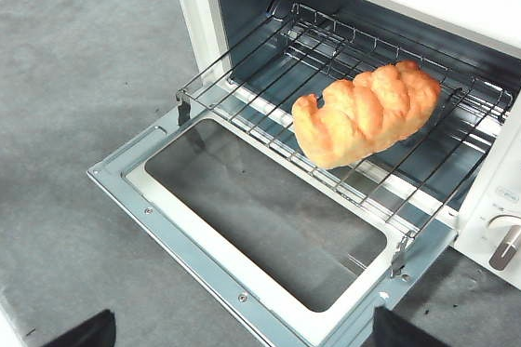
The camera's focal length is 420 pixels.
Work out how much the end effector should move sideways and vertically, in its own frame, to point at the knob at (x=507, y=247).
163 millimetres right / 38 millimetres down.
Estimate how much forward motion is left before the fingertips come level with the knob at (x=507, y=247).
133 millimetres.
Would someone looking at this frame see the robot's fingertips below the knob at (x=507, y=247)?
Yes.
